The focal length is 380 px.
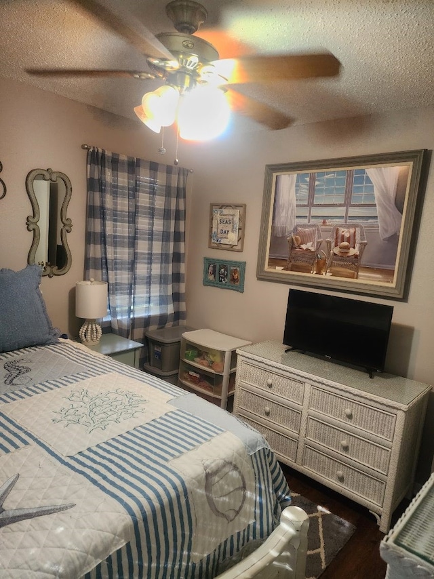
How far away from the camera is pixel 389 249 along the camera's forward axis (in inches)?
94.0

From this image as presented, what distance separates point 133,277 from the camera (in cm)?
318

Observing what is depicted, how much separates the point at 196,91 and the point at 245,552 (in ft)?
5.98

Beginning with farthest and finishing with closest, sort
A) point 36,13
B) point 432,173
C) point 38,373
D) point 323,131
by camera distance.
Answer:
point 323,131, point 432,173, point 38,373, point 36,13

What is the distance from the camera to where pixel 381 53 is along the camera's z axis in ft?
5.42

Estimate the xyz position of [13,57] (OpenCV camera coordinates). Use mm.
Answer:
(-1070, -1220, 2012)

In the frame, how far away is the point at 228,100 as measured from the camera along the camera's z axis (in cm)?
236

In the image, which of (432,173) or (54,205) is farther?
(54,205)

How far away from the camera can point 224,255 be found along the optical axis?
10.9ft

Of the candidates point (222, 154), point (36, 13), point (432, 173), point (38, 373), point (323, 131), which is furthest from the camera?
point (222, 154)

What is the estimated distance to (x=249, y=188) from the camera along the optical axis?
3.11 metres

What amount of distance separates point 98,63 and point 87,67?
0.41 ft

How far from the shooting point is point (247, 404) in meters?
2.67

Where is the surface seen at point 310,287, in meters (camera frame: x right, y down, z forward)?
(0.68, -0.01, 2.78)

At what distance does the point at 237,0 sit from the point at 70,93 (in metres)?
1.58

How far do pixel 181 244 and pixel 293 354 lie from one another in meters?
1.47

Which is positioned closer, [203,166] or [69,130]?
[69,130]

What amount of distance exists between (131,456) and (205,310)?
7.52 ft

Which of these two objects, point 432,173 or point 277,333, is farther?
point 277,333

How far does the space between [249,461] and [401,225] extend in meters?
1.69

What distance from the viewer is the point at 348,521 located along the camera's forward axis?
83.8 inches

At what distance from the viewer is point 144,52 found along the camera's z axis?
1814 mm

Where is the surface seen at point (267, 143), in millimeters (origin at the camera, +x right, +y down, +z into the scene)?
(393, -1136, 2969)
